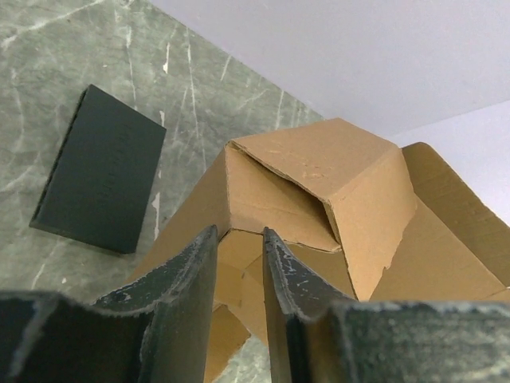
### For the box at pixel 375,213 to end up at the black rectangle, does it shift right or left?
left

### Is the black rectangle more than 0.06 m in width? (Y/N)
Y

